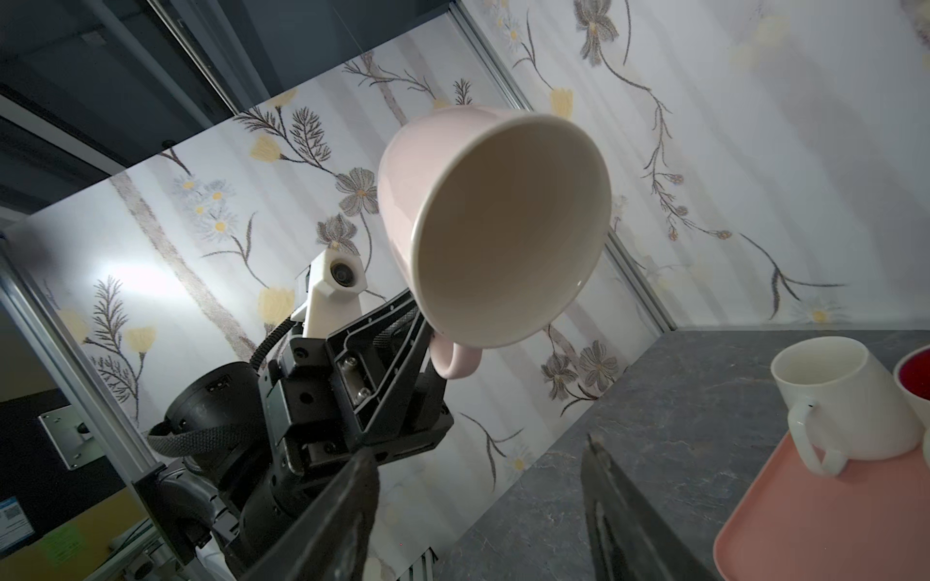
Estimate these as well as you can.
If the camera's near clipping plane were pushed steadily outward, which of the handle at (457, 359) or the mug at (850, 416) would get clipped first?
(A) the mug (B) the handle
B
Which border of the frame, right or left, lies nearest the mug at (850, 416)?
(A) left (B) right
B
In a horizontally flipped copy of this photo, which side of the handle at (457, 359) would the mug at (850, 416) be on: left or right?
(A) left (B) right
A
